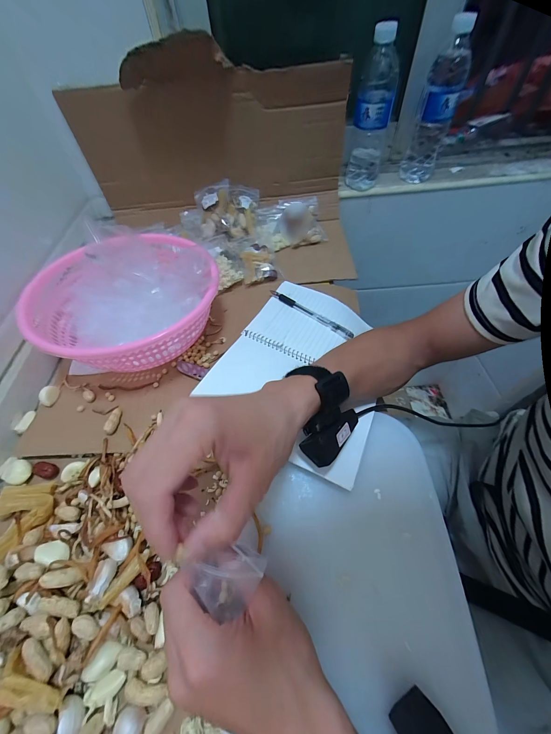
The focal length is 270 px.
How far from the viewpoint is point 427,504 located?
11.29 inches

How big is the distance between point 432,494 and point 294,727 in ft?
0.70

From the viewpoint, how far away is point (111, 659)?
0.23 meters

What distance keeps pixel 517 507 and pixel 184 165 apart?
791mm

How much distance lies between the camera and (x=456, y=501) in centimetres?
48.4

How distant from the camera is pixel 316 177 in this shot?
569 mm

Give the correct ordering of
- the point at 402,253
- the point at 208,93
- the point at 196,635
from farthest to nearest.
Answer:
1. the point at 402,253
2. the point at 208,93
3. the point at 196,635

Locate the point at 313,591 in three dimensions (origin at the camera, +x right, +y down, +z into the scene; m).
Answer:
(0.034, 0.200, 0.245)

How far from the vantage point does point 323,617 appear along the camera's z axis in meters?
0.23

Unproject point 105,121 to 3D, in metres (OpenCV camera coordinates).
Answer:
(-0.293, -0.423, 0.473)

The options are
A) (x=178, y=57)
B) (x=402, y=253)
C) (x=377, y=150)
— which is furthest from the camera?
(x=402, y=253)

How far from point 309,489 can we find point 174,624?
0.522 ft

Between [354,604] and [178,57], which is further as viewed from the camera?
[178,57]

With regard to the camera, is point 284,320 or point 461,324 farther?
point 284,320

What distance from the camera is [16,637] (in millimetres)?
220

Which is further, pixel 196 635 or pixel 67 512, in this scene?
pixel 67 512

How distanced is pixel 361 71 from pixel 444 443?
666mm

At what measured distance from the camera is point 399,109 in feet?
1.82

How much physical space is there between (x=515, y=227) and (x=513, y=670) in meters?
0.83

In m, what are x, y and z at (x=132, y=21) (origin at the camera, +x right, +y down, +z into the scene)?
(-0.222, -0.537, 0.427)

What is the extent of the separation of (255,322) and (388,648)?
0.38 metres

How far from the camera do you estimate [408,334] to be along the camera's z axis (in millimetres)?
349

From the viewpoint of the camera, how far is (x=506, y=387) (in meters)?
0.91
